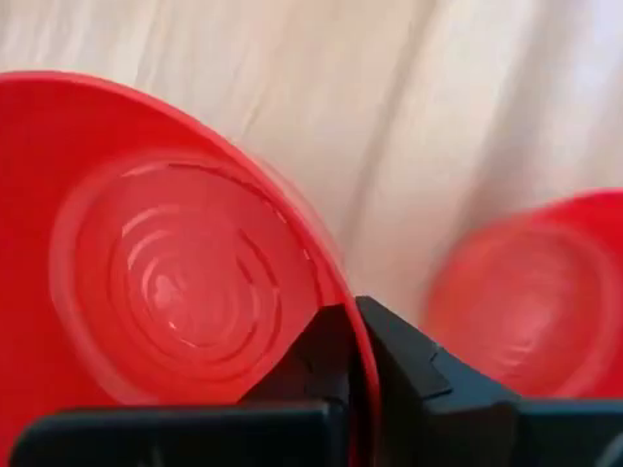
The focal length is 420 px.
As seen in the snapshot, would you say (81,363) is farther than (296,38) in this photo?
No

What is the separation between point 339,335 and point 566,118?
0.178 meters

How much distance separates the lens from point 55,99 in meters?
0.104

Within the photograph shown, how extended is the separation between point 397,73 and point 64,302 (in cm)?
15.9

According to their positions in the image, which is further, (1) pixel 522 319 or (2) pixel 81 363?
(1) pixel 522 319

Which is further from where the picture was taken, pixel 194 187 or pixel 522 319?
pixel 522 319

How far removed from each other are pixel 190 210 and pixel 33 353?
6.9cm

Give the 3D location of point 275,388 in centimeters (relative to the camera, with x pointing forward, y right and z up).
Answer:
(6.2, -0.5, -2.3)

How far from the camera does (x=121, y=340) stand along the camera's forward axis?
14.3 centimetres

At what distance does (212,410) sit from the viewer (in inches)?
1.40

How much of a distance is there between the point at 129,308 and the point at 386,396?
10.1 centimetres

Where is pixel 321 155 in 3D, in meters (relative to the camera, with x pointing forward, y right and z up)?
(0.183, 0.004, 0.034)

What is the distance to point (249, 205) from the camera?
13.0 centimetres

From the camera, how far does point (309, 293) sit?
0.132 m

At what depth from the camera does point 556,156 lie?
7.84 inches

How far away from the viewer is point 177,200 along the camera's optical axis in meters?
0.133

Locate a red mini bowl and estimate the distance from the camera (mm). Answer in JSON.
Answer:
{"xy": [83, 260], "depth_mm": 137}

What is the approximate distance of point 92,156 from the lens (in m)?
0.123
